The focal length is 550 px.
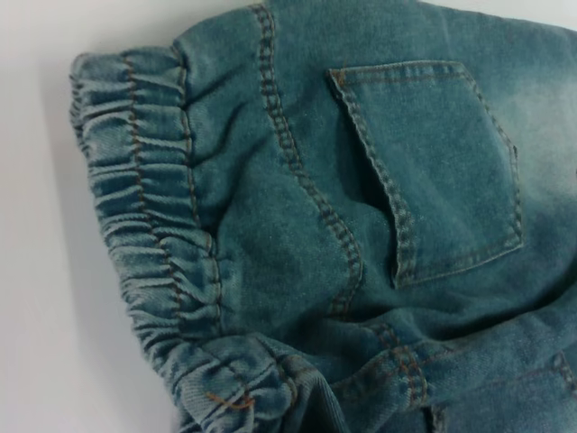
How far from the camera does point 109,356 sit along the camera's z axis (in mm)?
196

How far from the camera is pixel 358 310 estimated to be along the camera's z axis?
243 millimetres

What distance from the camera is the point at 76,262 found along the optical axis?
0.199 metres

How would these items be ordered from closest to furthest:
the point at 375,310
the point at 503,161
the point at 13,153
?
the point at 13,153 → the point at 375,310 → the point at 503,161

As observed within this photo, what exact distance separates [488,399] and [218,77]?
0.632 ft

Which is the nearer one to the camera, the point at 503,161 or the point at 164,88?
the point at 164,88

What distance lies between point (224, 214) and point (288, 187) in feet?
0.108

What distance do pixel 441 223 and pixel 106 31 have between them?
0.178 meters

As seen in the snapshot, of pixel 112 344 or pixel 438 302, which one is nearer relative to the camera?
pixel 112 344

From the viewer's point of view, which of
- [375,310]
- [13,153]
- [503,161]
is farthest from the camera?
[503,161]

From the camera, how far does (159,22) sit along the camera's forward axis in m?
0.239

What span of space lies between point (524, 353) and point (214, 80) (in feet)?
0.583

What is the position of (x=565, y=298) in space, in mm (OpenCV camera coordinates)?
(140, 39, 275)

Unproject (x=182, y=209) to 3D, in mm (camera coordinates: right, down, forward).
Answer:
(-38, -4, 211)

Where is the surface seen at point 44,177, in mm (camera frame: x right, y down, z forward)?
(-86, -15, 201)

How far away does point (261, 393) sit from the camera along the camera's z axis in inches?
6.80

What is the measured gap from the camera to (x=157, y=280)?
20.0 cm

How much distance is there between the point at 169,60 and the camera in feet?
0.698

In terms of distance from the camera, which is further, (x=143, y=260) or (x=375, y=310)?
(x=375, y=310)

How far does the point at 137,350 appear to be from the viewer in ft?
0.657

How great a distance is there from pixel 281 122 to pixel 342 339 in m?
0.099

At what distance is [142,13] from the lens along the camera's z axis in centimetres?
23.5

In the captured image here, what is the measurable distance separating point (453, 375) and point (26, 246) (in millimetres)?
170
